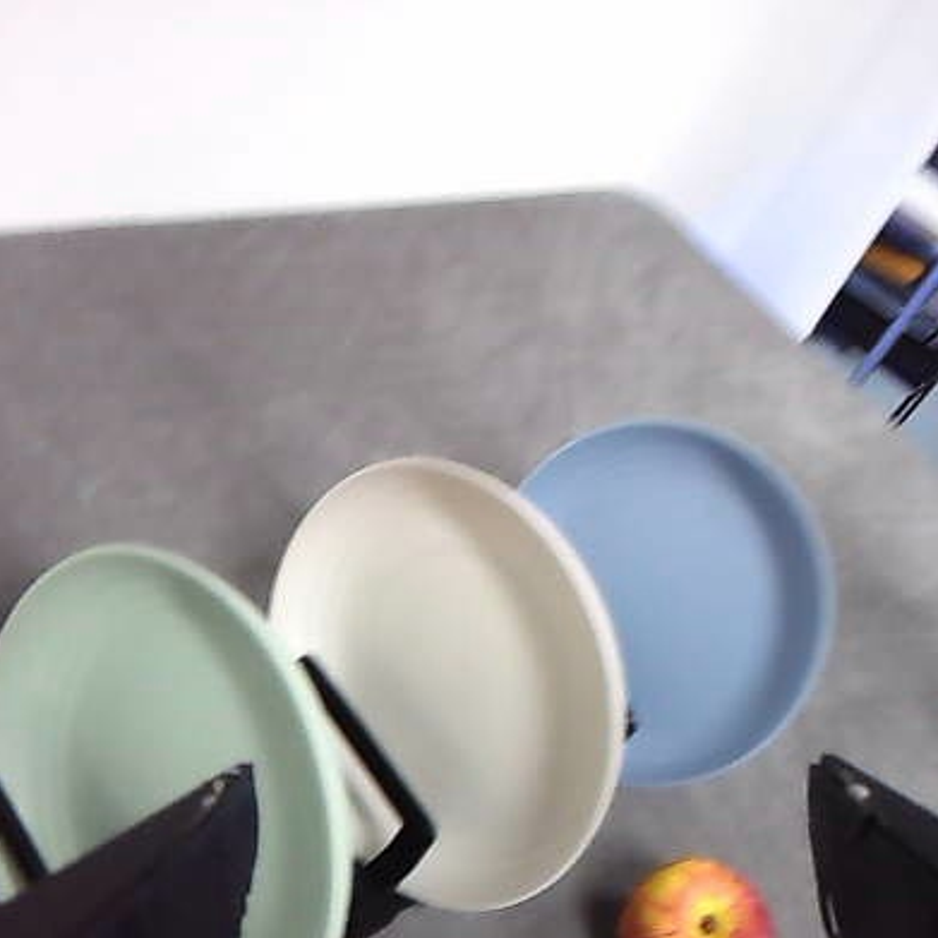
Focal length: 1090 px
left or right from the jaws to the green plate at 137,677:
left
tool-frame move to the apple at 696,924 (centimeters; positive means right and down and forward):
(7.4, 26.2, 31.9)
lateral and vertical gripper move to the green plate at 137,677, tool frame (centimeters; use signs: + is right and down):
(-15.7, 11.6)
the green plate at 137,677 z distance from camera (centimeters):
42.8
